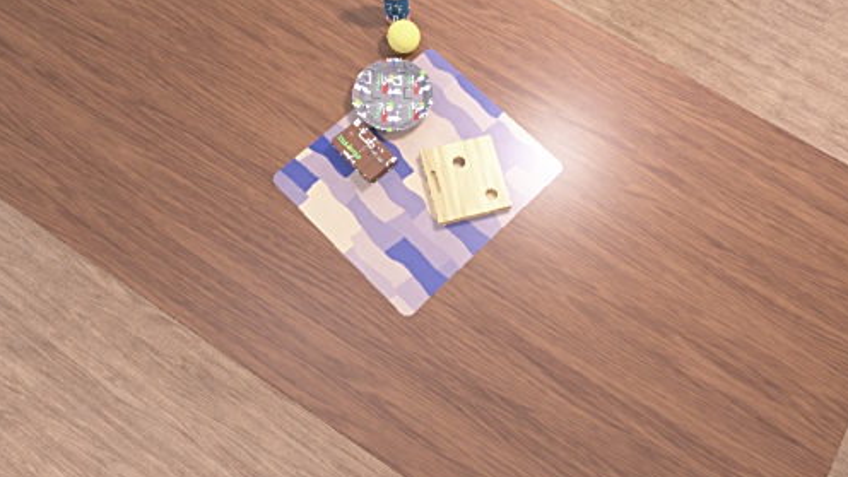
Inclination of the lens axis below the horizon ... 73°
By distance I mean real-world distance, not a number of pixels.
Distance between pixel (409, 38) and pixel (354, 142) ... 21.0 cm
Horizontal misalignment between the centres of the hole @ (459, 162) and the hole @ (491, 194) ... 7.9 cm
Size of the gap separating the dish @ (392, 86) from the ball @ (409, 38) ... 1.5 cm
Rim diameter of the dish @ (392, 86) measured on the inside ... 13.8 cm
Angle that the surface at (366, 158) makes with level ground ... 0°
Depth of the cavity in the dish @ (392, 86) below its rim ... 1.8 cm
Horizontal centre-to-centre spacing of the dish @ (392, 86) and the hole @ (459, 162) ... 16.8 cm
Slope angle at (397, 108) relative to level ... 0°
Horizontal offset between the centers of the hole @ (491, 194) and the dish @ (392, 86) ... 24.6 cm
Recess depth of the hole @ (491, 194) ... 1.2 cm
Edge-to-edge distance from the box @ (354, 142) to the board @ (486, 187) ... 4.0 cm
